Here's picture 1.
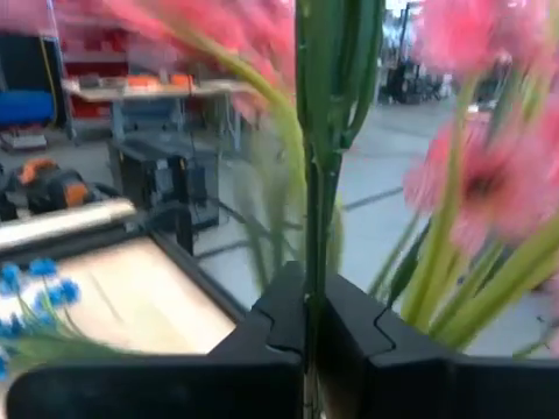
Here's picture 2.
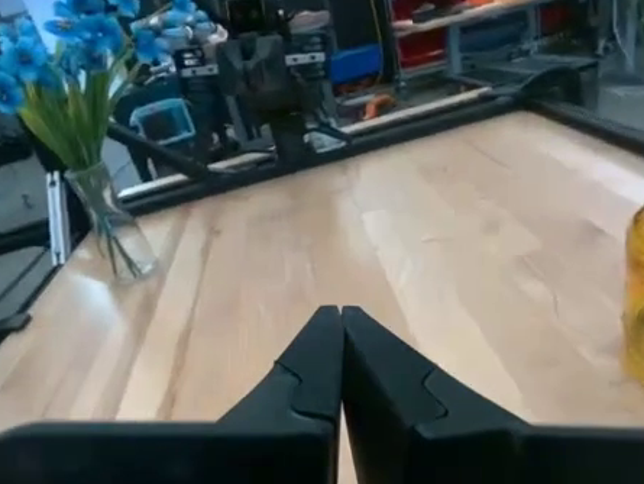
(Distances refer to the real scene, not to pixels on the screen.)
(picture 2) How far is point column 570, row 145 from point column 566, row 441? 0.63 m
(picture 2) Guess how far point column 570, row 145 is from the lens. 0.58 m
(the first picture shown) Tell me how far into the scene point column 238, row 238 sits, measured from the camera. 2.40 m
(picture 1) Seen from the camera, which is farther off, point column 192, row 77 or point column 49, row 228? point column 192, row 77
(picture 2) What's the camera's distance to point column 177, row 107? 2.55 m
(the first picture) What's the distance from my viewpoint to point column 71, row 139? 3.88 m
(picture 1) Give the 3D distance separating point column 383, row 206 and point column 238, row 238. 1.21 m
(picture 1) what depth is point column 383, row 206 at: 2.93 m
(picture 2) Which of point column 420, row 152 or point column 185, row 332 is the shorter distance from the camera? point column 185, row 332
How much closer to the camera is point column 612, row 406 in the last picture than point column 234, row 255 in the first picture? 1.94 m
